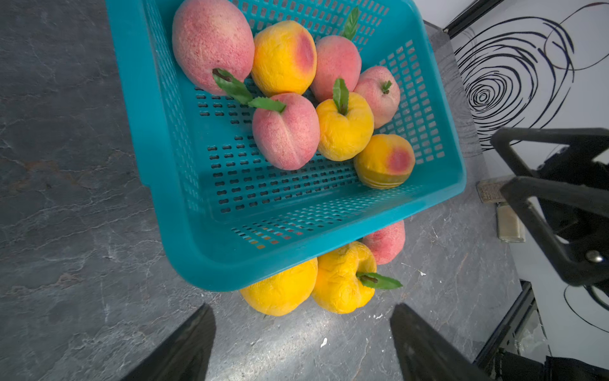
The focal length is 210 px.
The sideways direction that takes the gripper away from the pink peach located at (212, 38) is right.
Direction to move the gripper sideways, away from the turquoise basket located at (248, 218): right.
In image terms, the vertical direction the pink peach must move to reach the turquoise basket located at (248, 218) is down.
